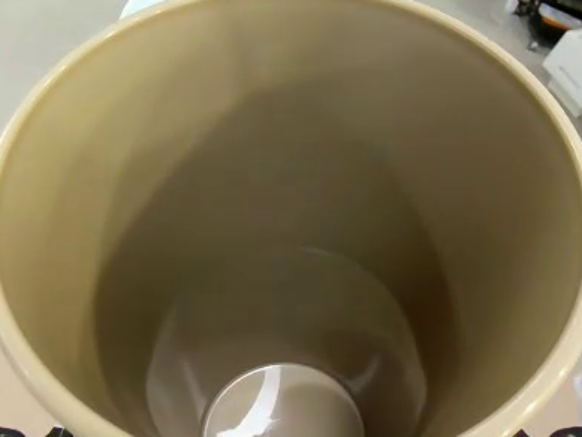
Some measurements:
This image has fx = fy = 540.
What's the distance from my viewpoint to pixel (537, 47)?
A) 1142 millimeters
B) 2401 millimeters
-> B
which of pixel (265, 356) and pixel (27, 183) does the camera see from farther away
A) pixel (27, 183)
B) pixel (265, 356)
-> B
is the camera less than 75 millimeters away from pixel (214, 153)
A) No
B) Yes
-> A
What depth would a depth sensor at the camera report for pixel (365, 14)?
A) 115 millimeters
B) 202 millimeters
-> A
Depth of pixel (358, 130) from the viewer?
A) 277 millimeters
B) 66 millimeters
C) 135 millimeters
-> C
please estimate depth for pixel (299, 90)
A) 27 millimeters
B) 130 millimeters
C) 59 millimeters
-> B
